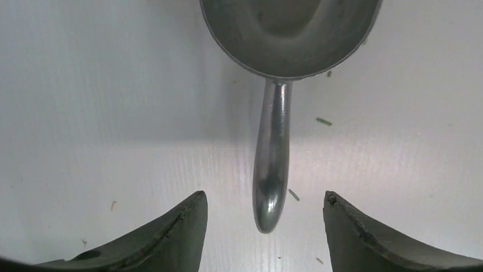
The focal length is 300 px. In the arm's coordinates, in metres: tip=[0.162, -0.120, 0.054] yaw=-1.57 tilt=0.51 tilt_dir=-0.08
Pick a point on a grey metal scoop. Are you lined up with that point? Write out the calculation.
Grey metal scoop: pixel (287, 36)
Going straight down, the gripper lands at: (264, 192)
Gap right in the picture ~ 0.015 m
Gap up in the picture ~ 0.076 m
Picture right, in the arm's axes = (cos(yaw), sin(yaw)) = (cos(-1.57), sin(-1.57)) = (0.001, -1.000)
Picture up, in the arm's axes = (-sin(yaw), cos(yaw)) = (1.000, 0.001)
Move = gap right * picture right + gap up * picture up = 0.015 * (0.001, -1.000) + 0.076 * (1.000, 0.001) = (0.076, -0.015) m
New position = tip + move = (0.162, -0.120) + (0.076, -0.015) = (0.238, -0.135) m
Distance to move = sqrt(0.076**2 + (-0.015)**2) = 0.077 m
Lined up (within 0.02 m)? 0.077 >= 0.02, so no
